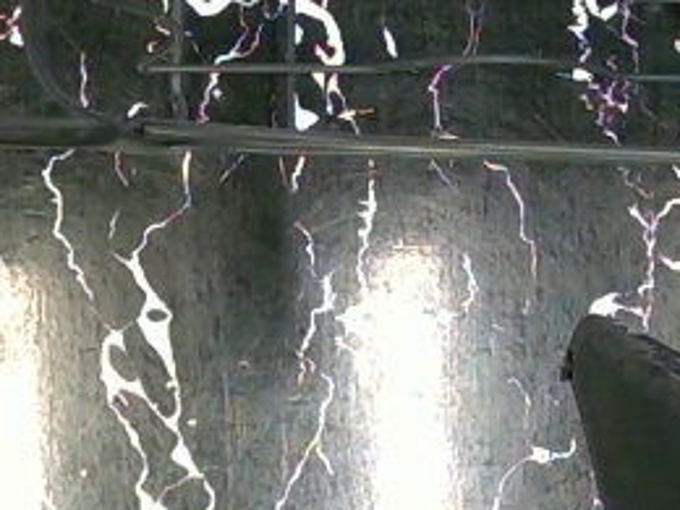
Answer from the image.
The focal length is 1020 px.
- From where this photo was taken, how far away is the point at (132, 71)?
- It's 336 mm away.
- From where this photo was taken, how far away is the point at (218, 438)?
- It's 344 mm away.
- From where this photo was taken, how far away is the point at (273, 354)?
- It's 345 mm away.
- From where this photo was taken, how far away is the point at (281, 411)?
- It's 346 mm away.
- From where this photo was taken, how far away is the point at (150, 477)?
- It's 342 mm away.
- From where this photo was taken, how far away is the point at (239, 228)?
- It's 342 mm away.
